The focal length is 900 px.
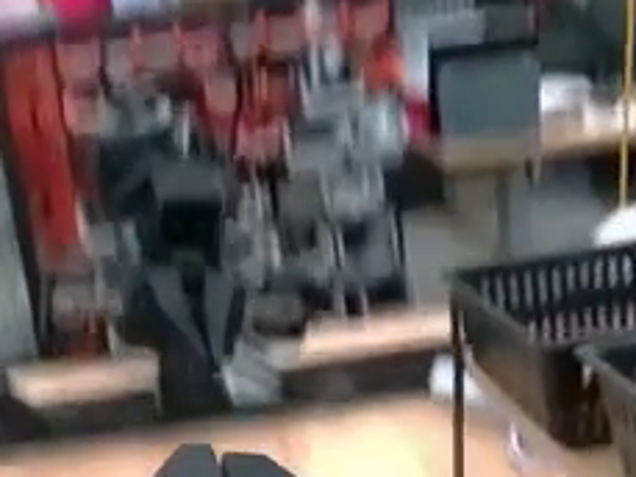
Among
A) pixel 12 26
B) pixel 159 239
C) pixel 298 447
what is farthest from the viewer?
pixel 12 26

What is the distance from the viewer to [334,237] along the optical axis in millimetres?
2346

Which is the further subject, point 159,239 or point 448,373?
point 448,373

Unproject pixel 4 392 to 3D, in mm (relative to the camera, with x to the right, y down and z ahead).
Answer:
(-266, 130, 724)

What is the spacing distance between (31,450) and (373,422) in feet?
0.934

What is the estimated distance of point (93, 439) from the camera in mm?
732

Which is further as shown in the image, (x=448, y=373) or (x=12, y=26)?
(x=12, y=26)

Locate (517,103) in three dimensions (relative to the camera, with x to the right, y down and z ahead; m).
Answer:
(0.447, -0.307, 2.287)

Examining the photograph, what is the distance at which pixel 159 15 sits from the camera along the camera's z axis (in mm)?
2233

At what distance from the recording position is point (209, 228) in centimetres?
59.5

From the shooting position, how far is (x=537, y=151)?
2252mm

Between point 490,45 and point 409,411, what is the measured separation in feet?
5.398

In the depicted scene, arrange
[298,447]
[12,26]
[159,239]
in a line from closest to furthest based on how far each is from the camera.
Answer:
[159,239] < [298,447] < [12,26]

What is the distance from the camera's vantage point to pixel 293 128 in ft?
7.518

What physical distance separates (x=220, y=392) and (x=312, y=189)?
159.8 cm

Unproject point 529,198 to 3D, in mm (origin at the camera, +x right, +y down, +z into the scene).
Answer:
(560, -102, 2683)

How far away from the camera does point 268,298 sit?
2.044ft

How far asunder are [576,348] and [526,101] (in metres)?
2.007

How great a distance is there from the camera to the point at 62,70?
2357mm

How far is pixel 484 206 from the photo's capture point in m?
2.672

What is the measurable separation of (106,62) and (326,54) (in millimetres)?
548

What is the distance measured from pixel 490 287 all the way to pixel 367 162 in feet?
6.157
